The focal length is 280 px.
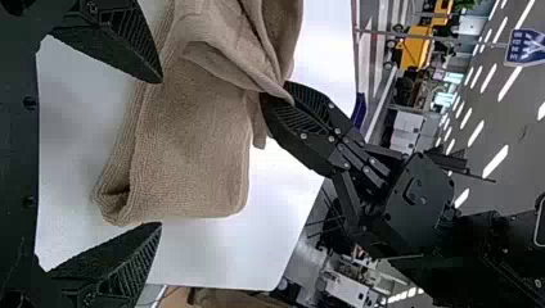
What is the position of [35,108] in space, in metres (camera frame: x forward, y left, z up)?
(0.086, 0.074, 0.014)

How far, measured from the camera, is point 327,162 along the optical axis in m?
0.225

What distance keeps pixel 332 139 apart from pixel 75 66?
18.8 cm

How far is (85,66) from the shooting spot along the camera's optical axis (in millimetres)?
176

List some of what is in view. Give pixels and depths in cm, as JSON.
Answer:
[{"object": "towel", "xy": [193, 140], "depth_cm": 25.9}]

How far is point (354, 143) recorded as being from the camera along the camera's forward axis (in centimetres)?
23.8

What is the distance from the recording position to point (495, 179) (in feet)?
16.892

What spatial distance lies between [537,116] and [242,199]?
5.831 m

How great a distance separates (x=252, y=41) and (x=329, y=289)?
594.2 cm

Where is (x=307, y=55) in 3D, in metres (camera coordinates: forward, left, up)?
(0.464, -0.059, 0.162)

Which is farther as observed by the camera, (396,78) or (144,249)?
(396,78)

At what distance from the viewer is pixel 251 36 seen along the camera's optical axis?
21.7 centimetres

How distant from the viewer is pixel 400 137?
799.0 centimetres

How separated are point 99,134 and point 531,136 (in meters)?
5.946

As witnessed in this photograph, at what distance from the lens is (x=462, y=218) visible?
225mm

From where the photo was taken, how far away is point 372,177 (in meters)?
0.225

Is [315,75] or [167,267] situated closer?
[167,267]

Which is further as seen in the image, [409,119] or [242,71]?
[409,119]
